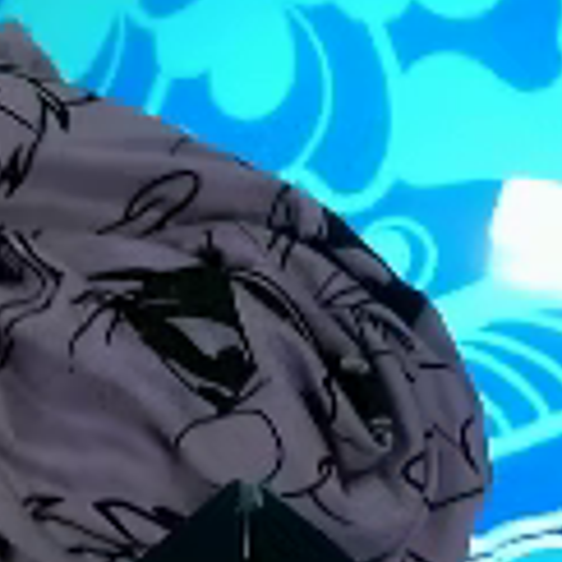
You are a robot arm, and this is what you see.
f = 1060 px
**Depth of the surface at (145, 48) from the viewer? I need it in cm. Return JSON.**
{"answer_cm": 52.6}

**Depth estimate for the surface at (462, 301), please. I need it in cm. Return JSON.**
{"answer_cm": 44.8}

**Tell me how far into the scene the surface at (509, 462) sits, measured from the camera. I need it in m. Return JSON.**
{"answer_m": 0.420}

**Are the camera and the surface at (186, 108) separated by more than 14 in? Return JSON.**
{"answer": true}

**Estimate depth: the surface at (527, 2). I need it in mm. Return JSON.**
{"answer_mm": 493}

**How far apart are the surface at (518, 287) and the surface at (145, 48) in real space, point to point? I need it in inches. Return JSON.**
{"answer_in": 8.6}

